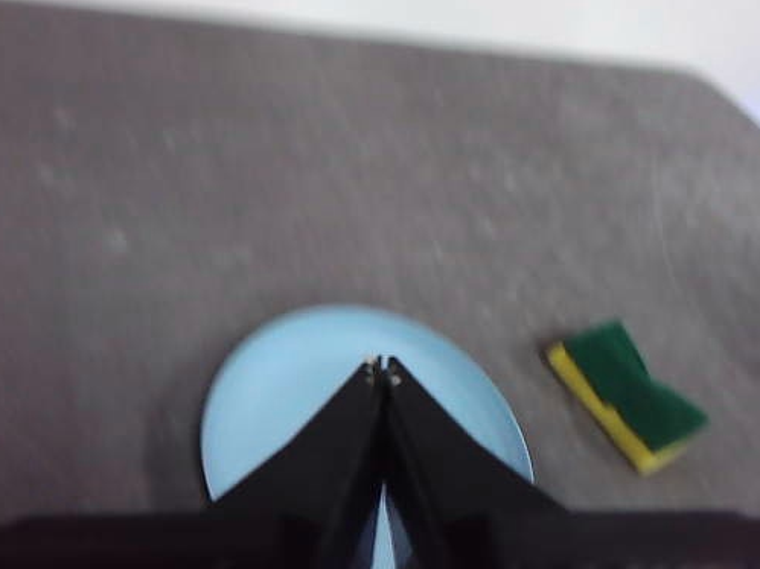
Hey, how wide's the cloth at (629,397)?
~5.2 centimetres
The cloth at (629,397) is how far from the camera?
~49.5 centimetres
If you stretched a string from the cloth at (629,397) straight to the plate at (281,408), how long would it be?
~24.8 centimetres
